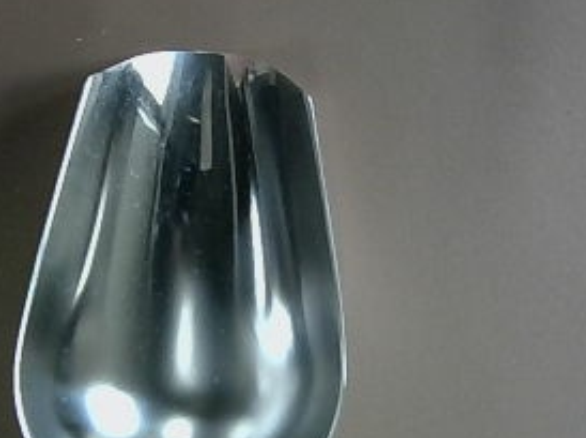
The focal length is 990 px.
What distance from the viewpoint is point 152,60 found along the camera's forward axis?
31.0 cm

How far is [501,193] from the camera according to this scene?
1.072 ft

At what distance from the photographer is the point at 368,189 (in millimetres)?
326

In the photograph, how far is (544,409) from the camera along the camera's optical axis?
334 mm

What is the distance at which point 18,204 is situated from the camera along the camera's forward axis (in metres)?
0.325

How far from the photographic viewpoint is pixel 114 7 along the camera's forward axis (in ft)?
1.047

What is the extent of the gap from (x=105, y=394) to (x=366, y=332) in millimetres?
88

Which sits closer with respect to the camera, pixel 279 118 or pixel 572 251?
pixel 279 118

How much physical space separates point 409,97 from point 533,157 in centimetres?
4.5

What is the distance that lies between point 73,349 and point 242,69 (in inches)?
4.03

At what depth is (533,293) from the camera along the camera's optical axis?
1.083 ft

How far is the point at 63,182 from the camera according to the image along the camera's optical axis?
29.7cm

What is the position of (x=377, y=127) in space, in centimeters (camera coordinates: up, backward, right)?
(3.0, -32.4, 2.7)

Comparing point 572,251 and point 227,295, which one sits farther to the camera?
point 572,251

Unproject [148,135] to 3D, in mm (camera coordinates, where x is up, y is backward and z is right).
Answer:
(26, -309, -45)

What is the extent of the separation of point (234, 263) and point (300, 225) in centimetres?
2.5

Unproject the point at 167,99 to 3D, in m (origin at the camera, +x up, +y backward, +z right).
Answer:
(0.038, -0.311, -0.039)

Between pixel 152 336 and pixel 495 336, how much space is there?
114mm

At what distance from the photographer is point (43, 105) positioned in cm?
32.2

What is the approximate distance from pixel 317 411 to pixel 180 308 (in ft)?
0.175

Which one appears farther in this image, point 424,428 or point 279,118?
point 424,428
